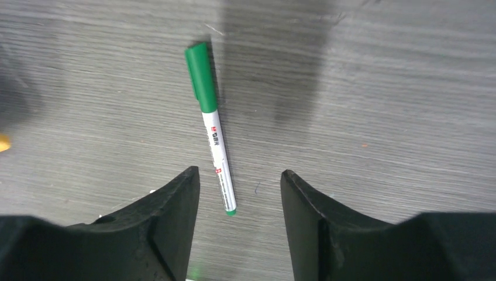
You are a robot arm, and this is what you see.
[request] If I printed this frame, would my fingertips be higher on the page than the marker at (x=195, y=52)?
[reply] no
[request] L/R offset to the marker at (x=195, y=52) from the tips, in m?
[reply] 0.024 to the left
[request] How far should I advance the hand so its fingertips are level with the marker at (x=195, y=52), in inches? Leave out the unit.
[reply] 1.8
